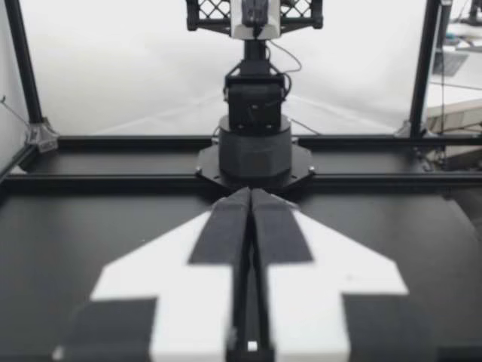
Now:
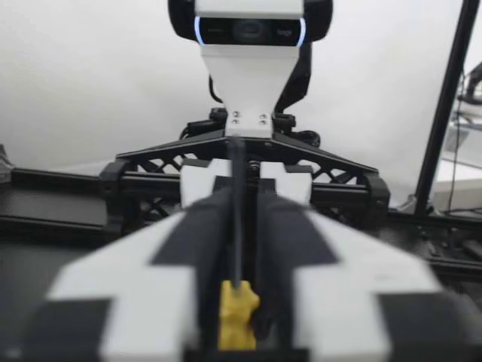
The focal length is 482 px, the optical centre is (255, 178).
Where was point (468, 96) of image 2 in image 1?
[471, 19]
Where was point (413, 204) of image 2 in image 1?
[407, 128]
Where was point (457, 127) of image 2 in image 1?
[457, 52]
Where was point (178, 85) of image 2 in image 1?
[188, 46]
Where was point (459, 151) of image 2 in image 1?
[456, 75]
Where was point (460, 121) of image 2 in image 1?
[460, 44]
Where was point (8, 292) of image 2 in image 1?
[77, 232]
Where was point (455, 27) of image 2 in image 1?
out of view
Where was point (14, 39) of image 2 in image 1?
[42, 23]
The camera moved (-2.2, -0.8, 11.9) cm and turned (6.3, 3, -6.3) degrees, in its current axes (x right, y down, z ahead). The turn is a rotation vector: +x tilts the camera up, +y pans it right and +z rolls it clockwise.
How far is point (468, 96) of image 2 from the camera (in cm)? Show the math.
Match in image 1: (471, 19)
Lens distortion: small
With the camera's turn undone = (471, 19) rotated by (-6.3, -3, 6.3) degrees = (449, 100)
Shift in x = 449 - 468 = -19 px
Pixels from centre = 449 - 255 = 194 px
Depth = (focal length × move right - pixels from centre × move ahead) / shift = (482 × (-2.2) - 194 × 11.9) / (-19) = (-1060.4 - 2308.6) / (-19) = -3369 / (-19) = 177.3 cm
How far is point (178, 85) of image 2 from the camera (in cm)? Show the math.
Match in image 1: (188, 46)
Lens distortion: small
With the camera's turn undone = (188, 46) rotated by (-6.3, -3, 6.3) degrees = (176, 93)
Shift in y = 93 - 85 = 8 px, too small to triangulate
Depth ≈ 86.0 cm
